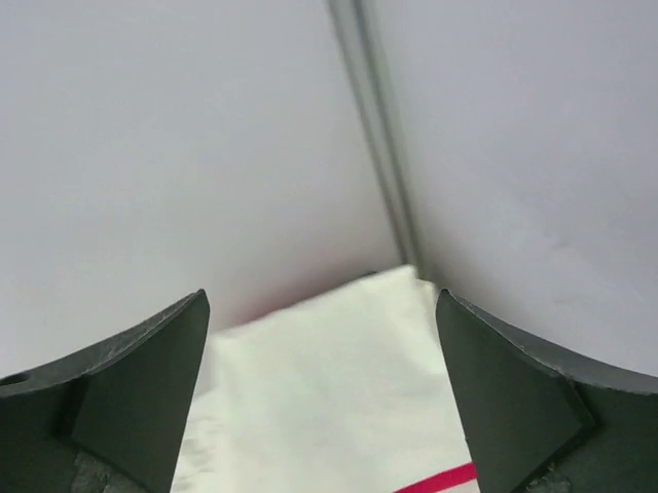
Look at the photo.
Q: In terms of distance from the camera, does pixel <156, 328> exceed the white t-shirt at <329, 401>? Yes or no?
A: No.
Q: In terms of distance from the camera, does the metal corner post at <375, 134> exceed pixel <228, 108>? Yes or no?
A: Yes.
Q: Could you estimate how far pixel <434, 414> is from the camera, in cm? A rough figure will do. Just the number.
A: 40
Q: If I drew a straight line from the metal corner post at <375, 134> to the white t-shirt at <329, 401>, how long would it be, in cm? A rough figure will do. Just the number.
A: 28
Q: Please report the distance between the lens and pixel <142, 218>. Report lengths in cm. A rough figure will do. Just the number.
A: 36
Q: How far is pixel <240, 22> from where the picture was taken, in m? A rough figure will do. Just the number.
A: 0.30
